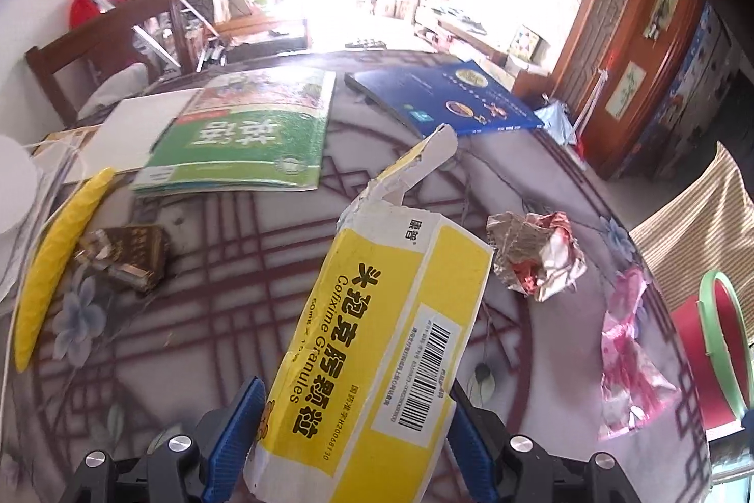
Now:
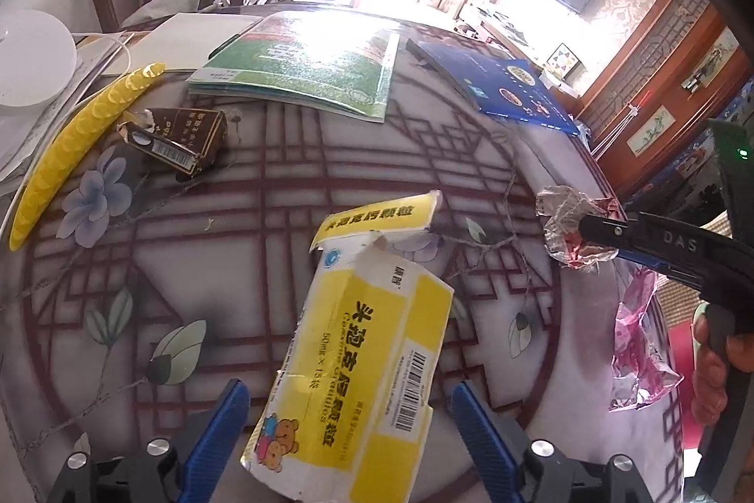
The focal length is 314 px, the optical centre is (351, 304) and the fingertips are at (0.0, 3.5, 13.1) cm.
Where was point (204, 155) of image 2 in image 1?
[153, 271]
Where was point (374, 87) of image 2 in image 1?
[306, 148]
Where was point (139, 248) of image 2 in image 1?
[119, 367]
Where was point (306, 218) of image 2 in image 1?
[248, 318]
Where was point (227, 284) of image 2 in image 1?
[192, 390]
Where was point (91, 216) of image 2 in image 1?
[76, 338]
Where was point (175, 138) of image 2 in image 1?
[127, 258]
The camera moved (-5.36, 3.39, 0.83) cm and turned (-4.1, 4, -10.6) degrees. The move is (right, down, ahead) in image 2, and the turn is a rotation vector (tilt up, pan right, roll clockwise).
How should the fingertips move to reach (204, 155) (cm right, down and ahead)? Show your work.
In image 1: (153, 271)
Lens distortion: too large to triangulate
Estimated depth ≈ 17.7 cm
Right of the camera ≈ -9.9 cm
Down from the camera ≈ -9.9 cm
Offset = (right, down, depth) - fingertips = (-9.9, -9.9, 17.7) - (0.0, 3.5, 13.1) = (-9.9, -13.4, 4.6) cm
Between the fingers? no
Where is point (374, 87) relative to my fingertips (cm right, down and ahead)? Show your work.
In image 1: (306, 148)
Lens distortion: too large to triangulate
Estimated depth ≈ 24.8 cm
Right of the camera ≈ 2.2 cm
Down from the camera ≈ -20.7 cm
Offset = (right, down, depth) - fingertips = (2.2, -20.7, 24.8) - (0.0, 3.5, 13.1) = (2.2, -24.2, 11.7) cm
Between the fingers? no
